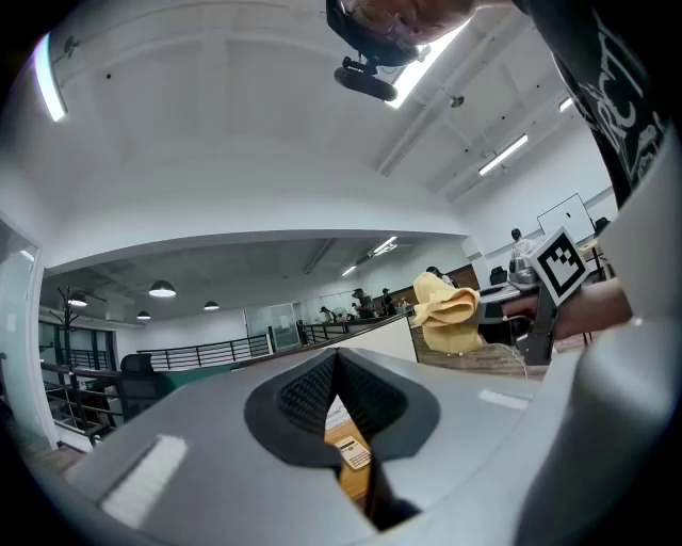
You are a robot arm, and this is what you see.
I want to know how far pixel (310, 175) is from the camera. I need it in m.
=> 1.962m.
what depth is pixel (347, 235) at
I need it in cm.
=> 205.2cm.
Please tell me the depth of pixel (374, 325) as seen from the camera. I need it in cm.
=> 156.7cm.
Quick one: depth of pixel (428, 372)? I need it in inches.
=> 2.5in.
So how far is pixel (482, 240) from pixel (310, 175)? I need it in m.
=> 4.635m.
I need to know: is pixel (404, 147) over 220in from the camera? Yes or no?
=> No.
